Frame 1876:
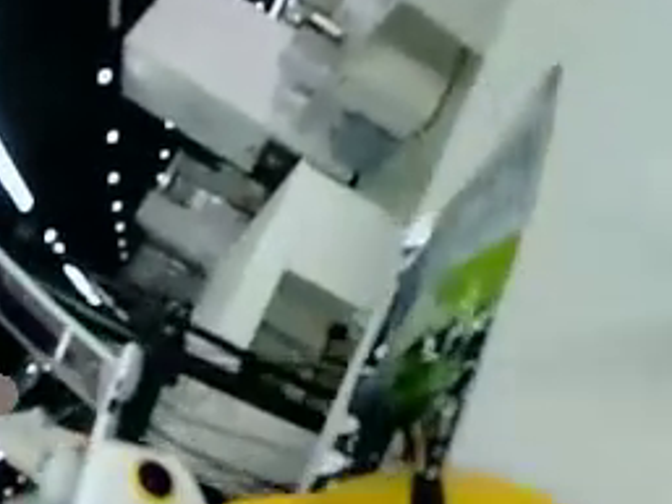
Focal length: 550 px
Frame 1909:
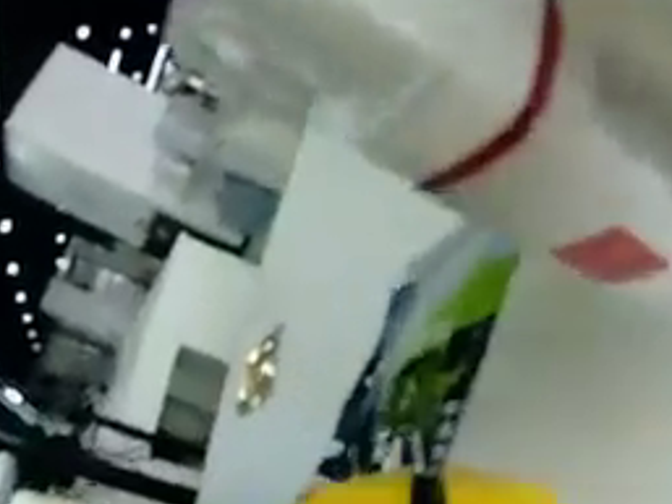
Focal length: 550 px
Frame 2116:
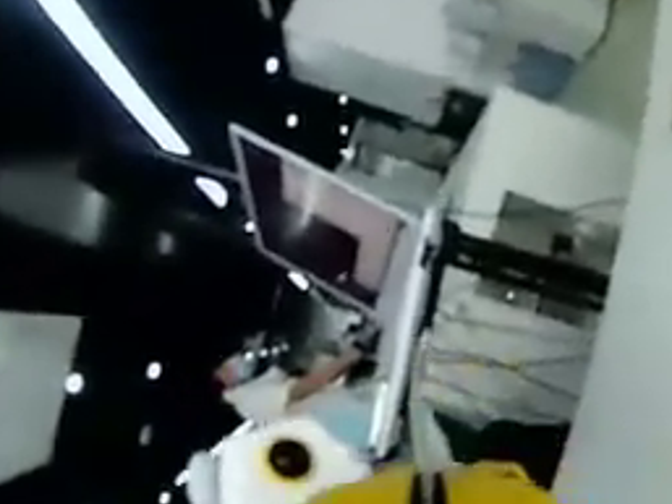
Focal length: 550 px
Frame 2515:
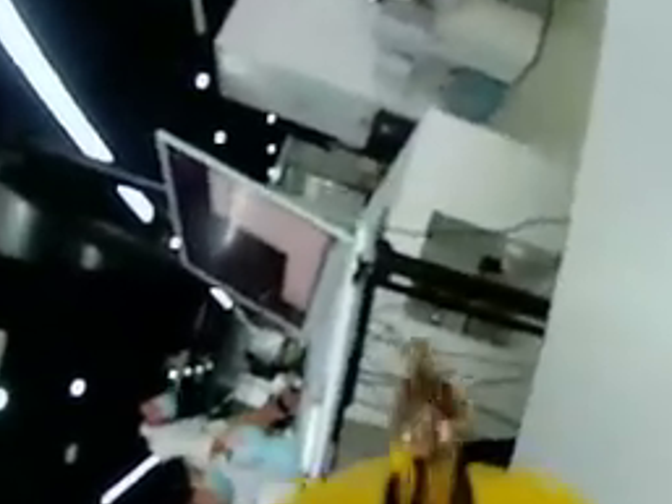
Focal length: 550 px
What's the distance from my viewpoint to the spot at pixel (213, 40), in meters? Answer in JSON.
{"answer_m": 4.62}
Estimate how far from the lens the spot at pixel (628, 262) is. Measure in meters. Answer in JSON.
{"answer_m": 0.37}
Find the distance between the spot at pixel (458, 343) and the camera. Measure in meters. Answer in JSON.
{"answer_m": 1.82}
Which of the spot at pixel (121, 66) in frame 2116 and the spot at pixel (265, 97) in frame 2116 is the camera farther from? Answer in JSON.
{"answer": "spot at pixel (265, 97) in frame 2116"}
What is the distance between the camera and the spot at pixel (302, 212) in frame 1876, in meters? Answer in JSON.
{"answer_m": 1.94}
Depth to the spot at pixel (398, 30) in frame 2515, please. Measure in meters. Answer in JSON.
{"answer_m": 3.70}
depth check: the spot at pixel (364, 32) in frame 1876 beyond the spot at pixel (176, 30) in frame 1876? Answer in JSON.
{"answer": false}
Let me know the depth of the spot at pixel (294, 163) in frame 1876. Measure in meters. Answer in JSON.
{"answer_m": 4.60}
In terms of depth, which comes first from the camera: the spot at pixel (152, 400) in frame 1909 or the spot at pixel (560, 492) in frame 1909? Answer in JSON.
{"answer": "spot at pixel (560, 492) in frame 1909"}
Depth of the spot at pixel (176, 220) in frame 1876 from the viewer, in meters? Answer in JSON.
{"answer_m": 5.61}
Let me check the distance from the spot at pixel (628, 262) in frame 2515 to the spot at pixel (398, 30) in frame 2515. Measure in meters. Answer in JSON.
{"answer_m": 3.70}
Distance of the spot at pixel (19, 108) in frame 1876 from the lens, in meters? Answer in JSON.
{"answer_m": 3.64}
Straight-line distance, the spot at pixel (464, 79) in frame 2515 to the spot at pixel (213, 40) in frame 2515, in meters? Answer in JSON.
{"answer_m": 2.29}
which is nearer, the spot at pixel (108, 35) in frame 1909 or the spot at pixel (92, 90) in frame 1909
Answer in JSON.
{"answer": "spot at pixel (92, 90) in frame 1909"}
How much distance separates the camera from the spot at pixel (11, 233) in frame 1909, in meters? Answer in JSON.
{"answer_m": 5.12}
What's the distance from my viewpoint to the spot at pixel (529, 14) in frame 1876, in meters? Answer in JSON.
{"answer_m": 0.56}
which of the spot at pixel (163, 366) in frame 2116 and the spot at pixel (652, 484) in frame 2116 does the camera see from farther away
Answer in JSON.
{"answer": "spot at pixel (163, 366) in frame 2116"}
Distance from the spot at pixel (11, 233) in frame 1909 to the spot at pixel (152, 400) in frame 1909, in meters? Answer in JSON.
{"answer_m": 4.49}
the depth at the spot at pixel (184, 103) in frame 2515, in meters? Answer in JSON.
{"answer_m": 4.82}
